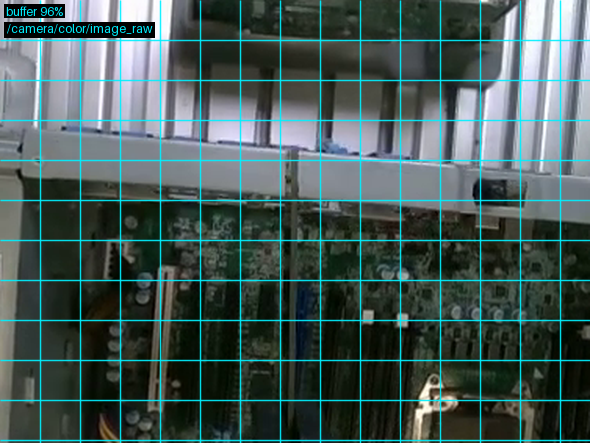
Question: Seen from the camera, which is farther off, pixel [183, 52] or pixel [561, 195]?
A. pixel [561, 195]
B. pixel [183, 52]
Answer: B.

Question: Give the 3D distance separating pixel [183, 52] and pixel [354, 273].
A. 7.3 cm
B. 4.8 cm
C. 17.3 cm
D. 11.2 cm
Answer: C.

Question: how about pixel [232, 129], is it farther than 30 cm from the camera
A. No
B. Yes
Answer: B.

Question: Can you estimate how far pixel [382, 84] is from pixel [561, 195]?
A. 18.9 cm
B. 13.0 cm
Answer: A.

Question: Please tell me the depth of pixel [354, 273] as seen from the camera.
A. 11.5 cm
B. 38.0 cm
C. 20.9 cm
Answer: B.

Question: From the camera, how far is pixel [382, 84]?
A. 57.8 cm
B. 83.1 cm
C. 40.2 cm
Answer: C.

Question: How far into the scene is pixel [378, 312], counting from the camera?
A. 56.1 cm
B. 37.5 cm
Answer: B.

